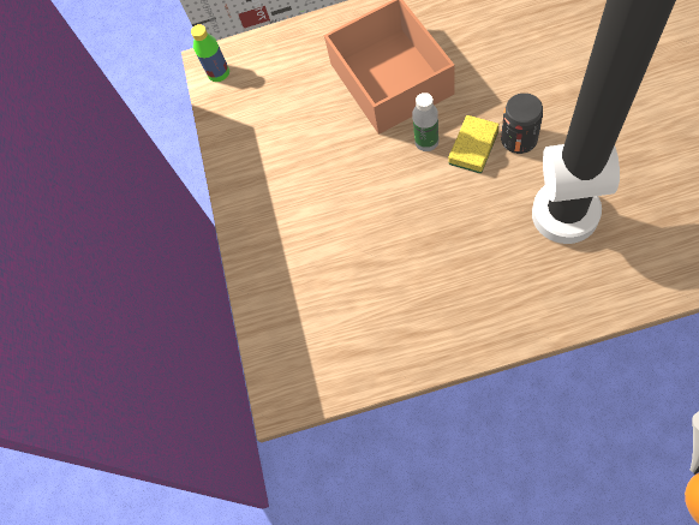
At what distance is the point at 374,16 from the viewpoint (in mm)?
1342

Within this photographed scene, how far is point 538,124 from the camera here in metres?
1.183

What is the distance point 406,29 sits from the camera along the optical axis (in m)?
1.386

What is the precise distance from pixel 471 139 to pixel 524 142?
0.321 feet

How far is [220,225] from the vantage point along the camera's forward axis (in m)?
1.289

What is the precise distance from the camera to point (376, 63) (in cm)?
138.9

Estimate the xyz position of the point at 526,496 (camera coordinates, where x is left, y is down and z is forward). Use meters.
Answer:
(-0.461, 0.608, 1.732)

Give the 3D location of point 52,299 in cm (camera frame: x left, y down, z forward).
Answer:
(42.1, 5.3, 94.7)

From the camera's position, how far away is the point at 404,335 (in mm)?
1149

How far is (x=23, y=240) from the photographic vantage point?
915 mm

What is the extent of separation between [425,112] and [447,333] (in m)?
0.394

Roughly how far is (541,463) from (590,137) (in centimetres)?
111.4

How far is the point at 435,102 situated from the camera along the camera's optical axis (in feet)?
4.347

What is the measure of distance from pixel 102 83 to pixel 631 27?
45.00 inches

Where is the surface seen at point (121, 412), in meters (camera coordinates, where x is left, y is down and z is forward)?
(0.362, 0.239, 1.065)

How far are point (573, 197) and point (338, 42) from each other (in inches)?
23.52

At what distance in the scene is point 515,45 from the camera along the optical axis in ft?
4.464

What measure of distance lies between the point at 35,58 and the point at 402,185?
2.241 feet

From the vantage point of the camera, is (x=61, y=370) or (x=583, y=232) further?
(x=583, y=232)
